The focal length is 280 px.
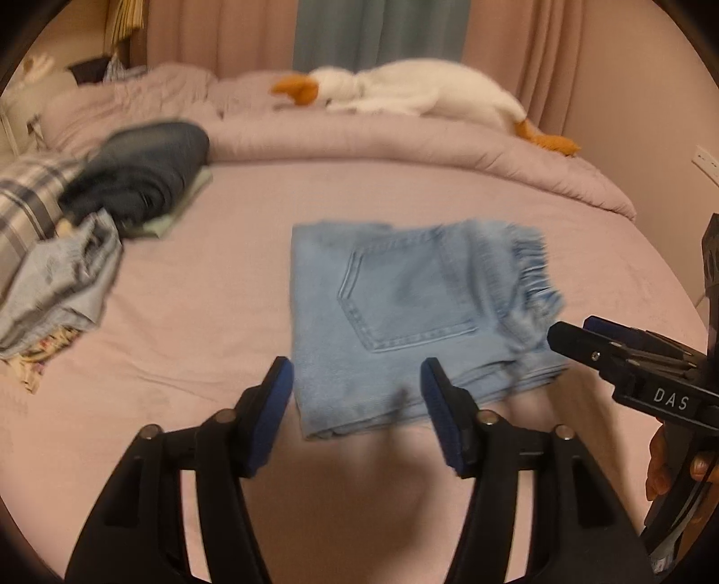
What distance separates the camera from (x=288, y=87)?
0.508m

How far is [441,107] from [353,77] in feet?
0.899

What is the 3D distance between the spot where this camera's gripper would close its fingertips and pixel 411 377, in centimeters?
6.1

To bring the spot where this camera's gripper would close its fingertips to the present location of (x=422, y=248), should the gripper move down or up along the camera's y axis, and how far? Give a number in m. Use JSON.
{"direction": "up", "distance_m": 0.074}

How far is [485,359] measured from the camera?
177 millimetres

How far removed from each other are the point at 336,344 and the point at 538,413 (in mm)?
174

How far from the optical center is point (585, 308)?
26.5cm

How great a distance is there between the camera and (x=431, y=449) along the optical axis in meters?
0.159

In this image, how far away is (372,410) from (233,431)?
0.322ft

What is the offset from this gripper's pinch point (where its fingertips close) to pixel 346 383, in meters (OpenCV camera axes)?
(-0.009, 0.023, 0.038)

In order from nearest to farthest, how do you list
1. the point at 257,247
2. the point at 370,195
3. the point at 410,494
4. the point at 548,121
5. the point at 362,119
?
the point at 410,494, the point at 257,247, the point at 370,195, the point at 362,119, the point at 548,121

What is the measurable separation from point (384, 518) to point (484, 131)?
710mm

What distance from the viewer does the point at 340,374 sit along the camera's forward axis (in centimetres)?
17.3

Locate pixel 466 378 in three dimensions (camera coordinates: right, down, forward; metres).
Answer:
(0.070, 0.057, 0.169)

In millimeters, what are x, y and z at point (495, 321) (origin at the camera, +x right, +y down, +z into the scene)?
(109, 22, 203)

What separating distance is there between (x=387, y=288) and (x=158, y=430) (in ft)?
0.626

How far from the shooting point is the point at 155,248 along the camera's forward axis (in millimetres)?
268

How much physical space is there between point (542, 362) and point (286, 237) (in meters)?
0.286

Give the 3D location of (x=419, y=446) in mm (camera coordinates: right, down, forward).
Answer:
(39, 102, 160)

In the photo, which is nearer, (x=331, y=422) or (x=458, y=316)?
(x=331, y=422)

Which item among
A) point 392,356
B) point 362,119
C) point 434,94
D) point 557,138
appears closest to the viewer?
point 392,356

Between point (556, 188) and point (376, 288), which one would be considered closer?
point (376, 288)

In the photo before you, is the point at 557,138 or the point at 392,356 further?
the point at 557,138

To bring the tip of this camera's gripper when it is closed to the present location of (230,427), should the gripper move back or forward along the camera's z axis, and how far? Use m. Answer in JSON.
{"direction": "back", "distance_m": 0.063}

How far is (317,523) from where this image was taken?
0.393 ft

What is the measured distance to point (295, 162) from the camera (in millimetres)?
447

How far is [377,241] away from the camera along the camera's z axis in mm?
247
